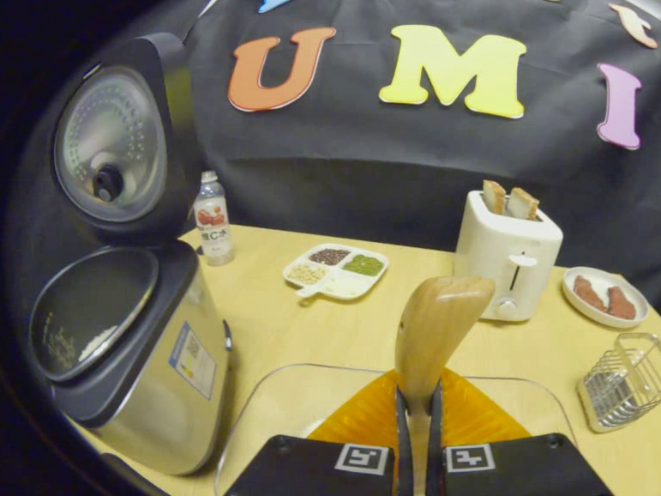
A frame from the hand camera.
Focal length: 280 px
Need depth of pixel (480, 212) from the camera.
33.5 cm
How far back from the lens is pixel (555, 192)?
50.9 cm
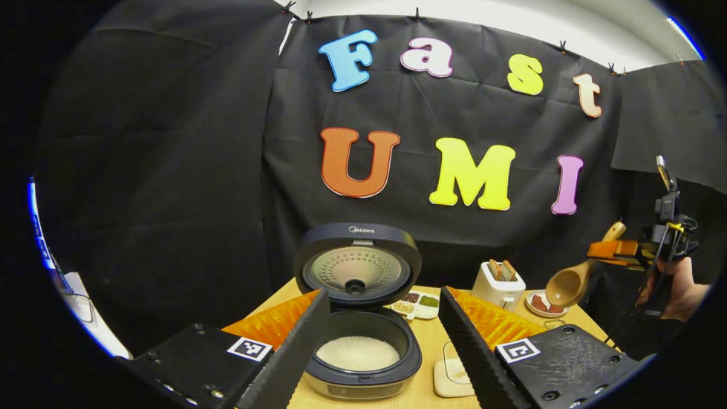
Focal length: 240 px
Need depth of pixel (415, 259) from the camera.
36.4 cm
How far back from the lens is pixel (240, 257)?
87.2 cm
